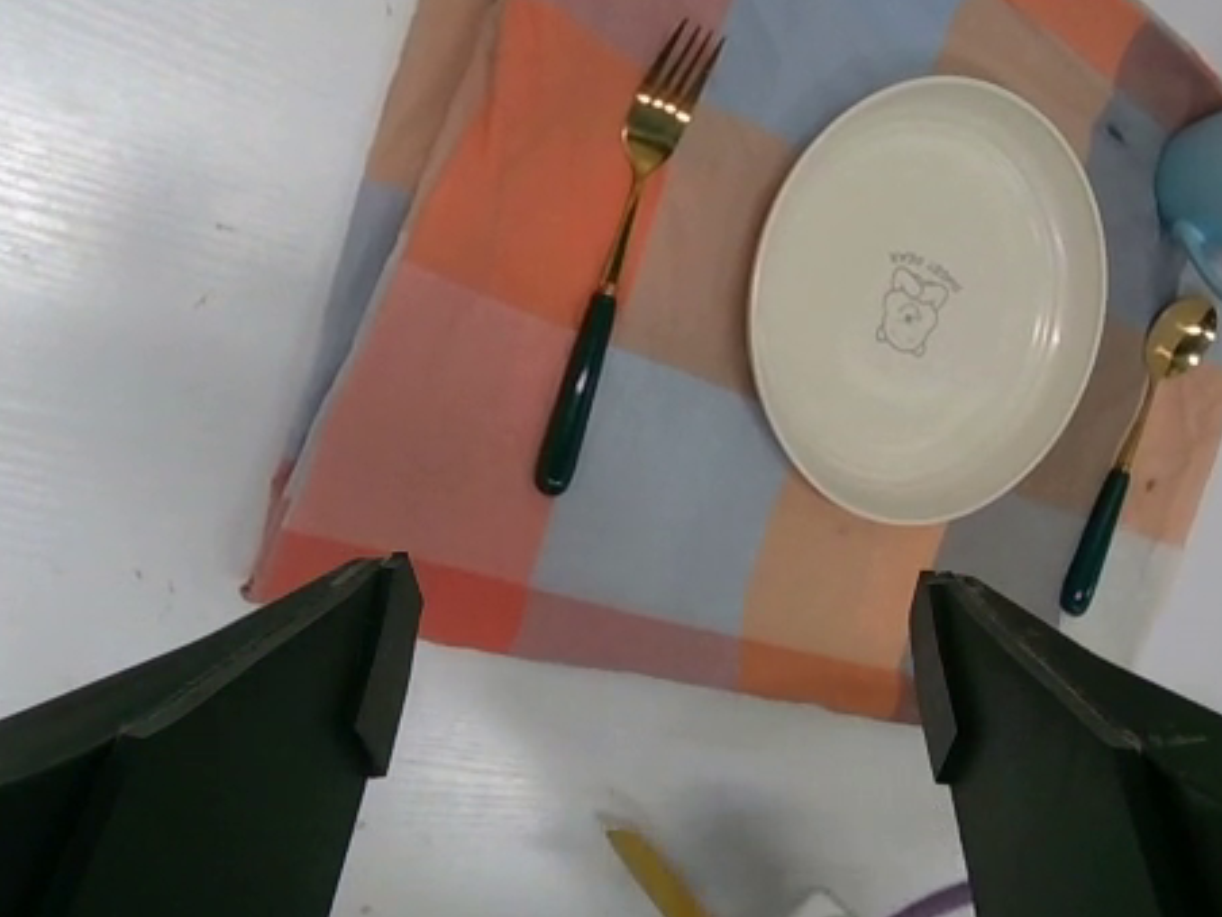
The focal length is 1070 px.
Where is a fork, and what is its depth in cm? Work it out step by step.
Pixel: (661, 109)
Edge pixels: (536, 481), (693, 26)
Size in the image = sqrt((693 - 536)**2 + (481 - 26)**2) = 481 px
Actual size ~ 18.8 cm
Depth = focal length * actual size / size in the image = 1070 * 18.8 / 481 = 41.8 cm
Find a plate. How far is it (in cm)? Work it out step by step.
Pixel: (931, 271)
Edge pixels: (927, 79), (927, 523)
Size in the image = 523 - 79 = 444 px
Actual size ~ 20.1 cm
Depth = focal length * actual size / size in the image = 1070 * 20.1 / 444 = 48.4 cm
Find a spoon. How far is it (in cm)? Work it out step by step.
Pixel: (1177, 342)
Edge pixels: (1062, 587), (1199, 298)
Size in the image = sqrt((1199 - 1062)**2 + (587 - 298)**2) = 320 px
Actual size ~ 17.1 cm
Depth = focal length * actual size / size in the image = 1070 * 17.1 / 320 = 57.2 cm
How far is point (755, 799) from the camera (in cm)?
51.7
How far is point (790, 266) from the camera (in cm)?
45.8
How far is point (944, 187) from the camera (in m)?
0.48
